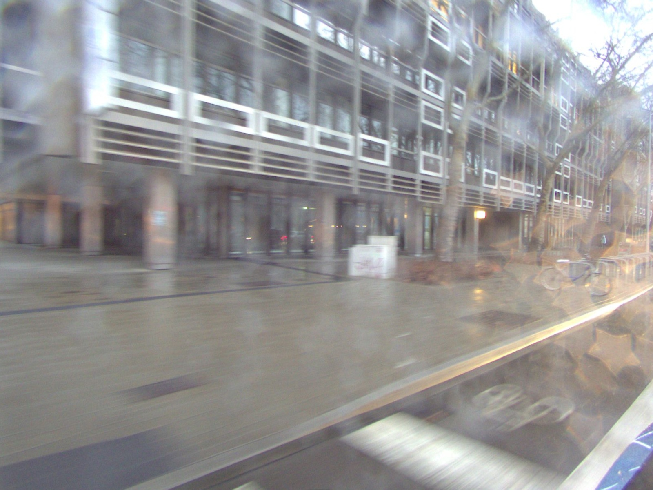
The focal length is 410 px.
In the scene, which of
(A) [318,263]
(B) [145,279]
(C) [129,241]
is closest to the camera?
(B) [145,279]

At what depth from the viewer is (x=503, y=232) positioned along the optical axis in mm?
34519

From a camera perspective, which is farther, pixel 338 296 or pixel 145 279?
pixel 145 279

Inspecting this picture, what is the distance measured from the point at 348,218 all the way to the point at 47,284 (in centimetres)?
1958

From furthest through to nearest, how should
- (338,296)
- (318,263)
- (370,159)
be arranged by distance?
(370,159), (318,263), (338,296)

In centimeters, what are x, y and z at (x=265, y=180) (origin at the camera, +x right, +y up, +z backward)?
(-234, 241, -1559)

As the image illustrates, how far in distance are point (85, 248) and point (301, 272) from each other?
10.9 metres

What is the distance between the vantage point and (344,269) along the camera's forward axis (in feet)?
47.1

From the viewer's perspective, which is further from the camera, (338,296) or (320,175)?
(320,175)

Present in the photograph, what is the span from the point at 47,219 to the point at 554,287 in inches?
1000

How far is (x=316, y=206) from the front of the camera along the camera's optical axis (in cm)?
1818

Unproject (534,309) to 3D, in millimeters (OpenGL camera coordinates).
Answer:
(4005, -1190, -7855)

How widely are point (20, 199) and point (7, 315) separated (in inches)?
1106

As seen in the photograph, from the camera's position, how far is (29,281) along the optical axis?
9.42m

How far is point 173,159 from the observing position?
37.0ft

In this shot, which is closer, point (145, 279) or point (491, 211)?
point (145, 279)

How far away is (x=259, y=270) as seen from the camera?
13375mm

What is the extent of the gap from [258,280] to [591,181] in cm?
4686

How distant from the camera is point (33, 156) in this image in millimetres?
11189

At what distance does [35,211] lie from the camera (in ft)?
94.6

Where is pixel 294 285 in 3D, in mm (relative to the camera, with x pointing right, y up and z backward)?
(-801, -982, -10229)

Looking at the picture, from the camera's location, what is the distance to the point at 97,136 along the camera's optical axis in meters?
10.0

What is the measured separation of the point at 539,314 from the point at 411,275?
4.98m
